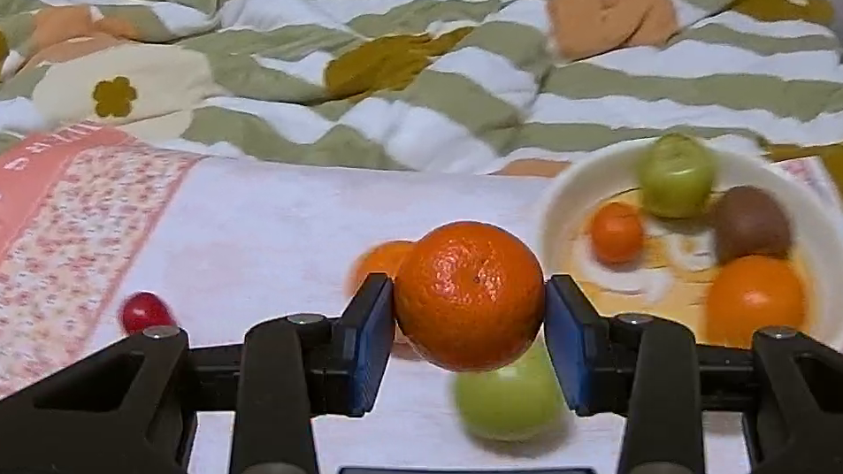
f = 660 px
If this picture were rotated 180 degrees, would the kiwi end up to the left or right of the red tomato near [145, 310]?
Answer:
left
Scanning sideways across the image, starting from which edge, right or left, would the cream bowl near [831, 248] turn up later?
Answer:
left
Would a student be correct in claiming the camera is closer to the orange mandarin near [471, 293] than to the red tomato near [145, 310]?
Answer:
yes
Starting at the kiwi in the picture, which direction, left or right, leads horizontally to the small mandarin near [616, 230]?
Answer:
left
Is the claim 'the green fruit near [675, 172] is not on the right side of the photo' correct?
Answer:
no
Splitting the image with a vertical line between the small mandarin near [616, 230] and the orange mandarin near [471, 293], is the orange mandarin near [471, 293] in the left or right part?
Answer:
left
